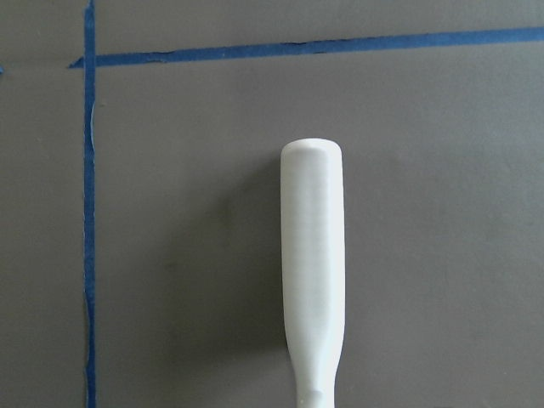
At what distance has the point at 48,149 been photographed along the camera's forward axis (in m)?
0.34

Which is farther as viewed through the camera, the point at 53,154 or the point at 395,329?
the point at 53,154

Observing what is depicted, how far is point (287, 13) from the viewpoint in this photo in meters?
0.31

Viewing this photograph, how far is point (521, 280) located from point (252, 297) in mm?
202

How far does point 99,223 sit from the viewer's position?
32.9 cm

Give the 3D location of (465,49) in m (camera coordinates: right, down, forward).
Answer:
(0.144, -0.115, 0.293)

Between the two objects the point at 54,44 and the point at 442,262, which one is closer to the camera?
the point at 442,262

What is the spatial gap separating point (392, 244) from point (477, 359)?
105 mm

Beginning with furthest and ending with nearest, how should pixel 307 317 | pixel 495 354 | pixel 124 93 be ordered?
pixel 124 93 > pixel 495 354 > pixel 307 317

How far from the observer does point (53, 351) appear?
33.5cm

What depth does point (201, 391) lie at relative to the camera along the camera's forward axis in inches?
12.57

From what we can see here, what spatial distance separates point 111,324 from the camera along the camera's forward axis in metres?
0.33

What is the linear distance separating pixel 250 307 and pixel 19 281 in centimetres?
20.3

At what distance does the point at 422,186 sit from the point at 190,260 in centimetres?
19.1

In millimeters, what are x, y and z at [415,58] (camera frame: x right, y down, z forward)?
(108, -110, 298)

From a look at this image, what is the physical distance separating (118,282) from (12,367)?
0.12m

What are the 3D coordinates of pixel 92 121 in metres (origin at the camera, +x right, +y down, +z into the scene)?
(-0.152, -0.068, 0.329)

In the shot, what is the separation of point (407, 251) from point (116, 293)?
0.24m

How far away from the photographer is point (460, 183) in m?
0.29

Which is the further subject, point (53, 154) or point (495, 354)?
point (53, 154)

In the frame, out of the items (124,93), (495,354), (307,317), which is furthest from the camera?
(124,93)

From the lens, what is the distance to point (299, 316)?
0.25 metres

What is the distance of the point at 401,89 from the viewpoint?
299 mm
